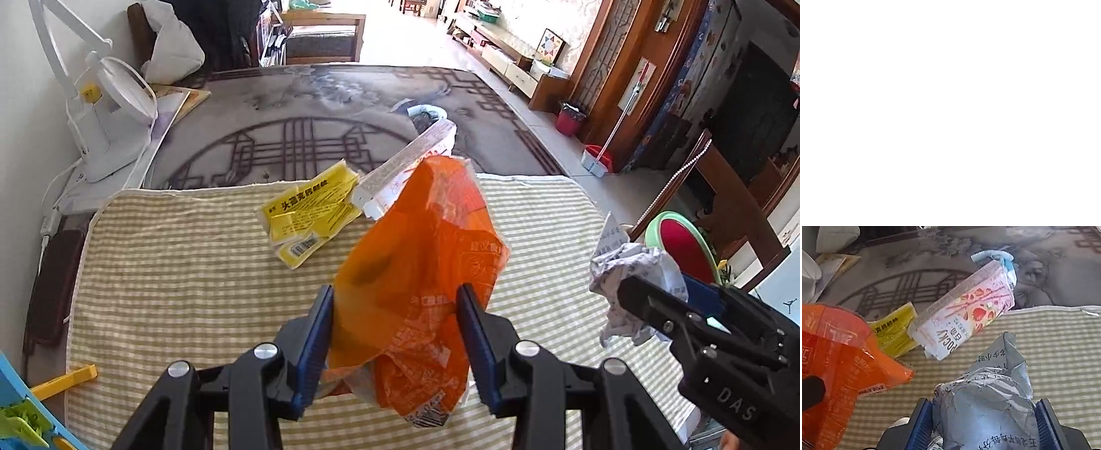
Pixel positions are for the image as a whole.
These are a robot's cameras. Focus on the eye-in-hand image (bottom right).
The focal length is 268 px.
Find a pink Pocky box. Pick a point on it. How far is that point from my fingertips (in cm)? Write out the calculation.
Where the fingertips would meet: at (984, 414), depth ≈ 12.9 cm
Pink Pocky box: at (965, 313), depth ≈ 36.8 cm
Forward = object depth - fingertip depth = 36.8 - 12.9 = 23.9 cm
Right of the fingertips ≈ -2.4 cm
Down from the fingertips ≈ -7.4 cm
Straight-line distance = √(forward² + right² + down²) = √(23.9² + (-2.4)² + (-7.4)²) = 25.1 cm
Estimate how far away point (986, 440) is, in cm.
10.7
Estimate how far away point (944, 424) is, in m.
0.11
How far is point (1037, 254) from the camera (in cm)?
53.6
